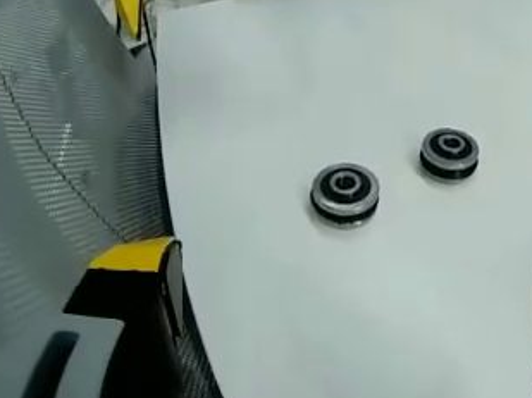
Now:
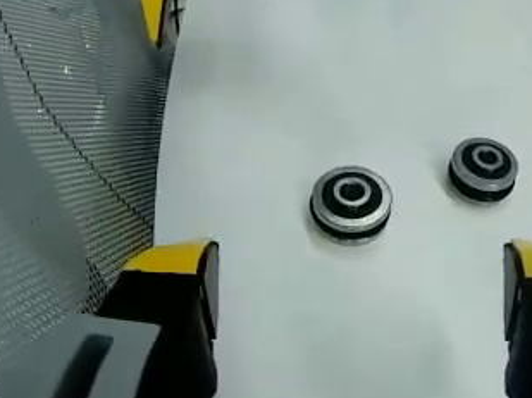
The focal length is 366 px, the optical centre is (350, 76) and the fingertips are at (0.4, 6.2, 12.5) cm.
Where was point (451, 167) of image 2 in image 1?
[422, 154]
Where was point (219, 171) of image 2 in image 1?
[221, 181]
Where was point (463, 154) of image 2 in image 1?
[431, 142]
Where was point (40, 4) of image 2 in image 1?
[30, 50]
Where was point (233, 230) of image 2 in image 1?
[244, 227]
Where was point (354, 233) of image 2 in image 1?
[351, 216]
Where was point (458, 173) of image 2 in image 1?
[429, 158]
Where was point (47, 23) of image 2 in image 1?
[38, 68]
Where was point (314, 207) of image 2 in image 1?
[314, 198]
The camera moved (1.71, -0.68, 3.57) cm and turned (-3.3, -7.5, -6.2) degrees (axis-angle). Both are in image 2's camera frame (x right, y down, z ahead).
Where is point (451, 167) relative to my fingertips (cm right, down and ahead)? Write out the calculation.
Match in image 1: (422, 154)
Lens distortion: too large to triangulate
Estimated depth ~ 20.6 cm
Right of the camera ~ 6.0 cm
Down from the camera ~ 5.4 cm
From the fingertips = (right, down, depth) - fingertips = (6.0, 5.4, 20.6) - (0.4, 6.2, 12.5) = (5.6, -0.8, 8.1) cm
Is that point where the fingertips would close? no
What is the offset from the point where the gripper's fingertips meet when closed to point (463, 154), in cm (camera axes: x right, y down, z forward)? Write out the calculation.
Match in image 1: (431, 142)
Lens distortion: too large to triangulate
Estimated depth ~ 20.9 cm
Right of the camera ~ 6.8 cm
Down from the camera ~ 4.7 cm
From the fingertips = (right, down, depth) - fingertips = (6.8, 4.7, 20.9) - (0.4, 6.2, 12.5) = (6.4, -1.5, 8.4) cm
Is that point where the fingertips would close? no
